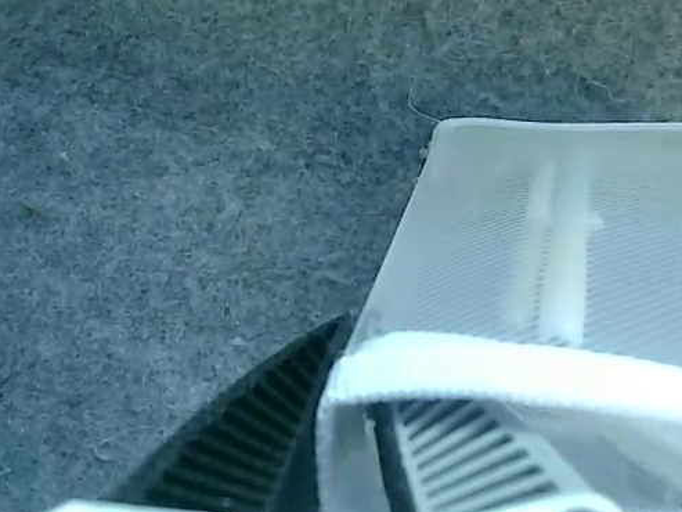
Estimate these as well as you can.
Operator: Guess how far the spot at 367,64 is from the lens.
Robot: 26.9 cm
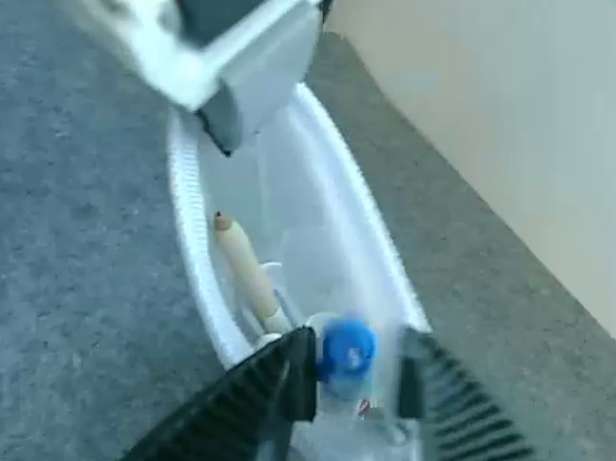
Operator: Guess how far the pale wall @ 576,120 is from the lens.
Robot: 45.1 cm
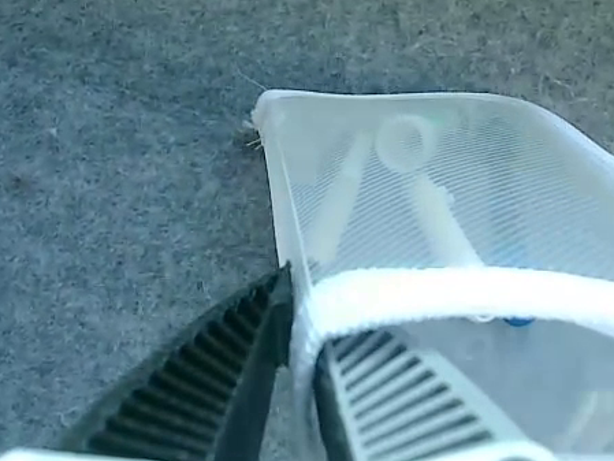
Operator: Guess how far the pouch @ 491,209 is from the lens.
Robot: 25.5 cm
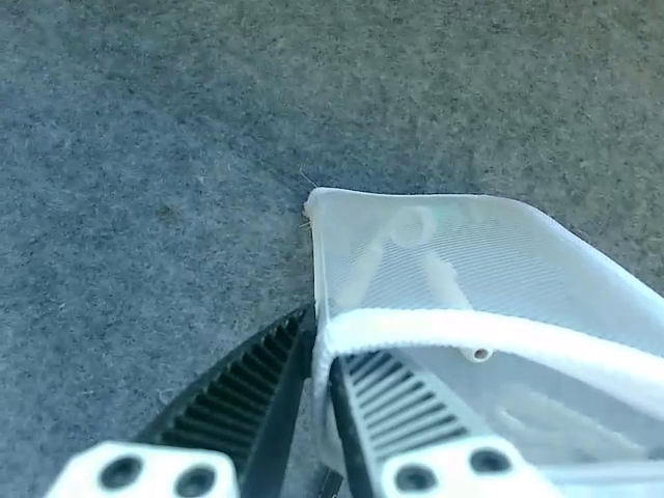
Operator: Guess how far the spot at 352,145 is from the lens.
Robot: 30.9 cm
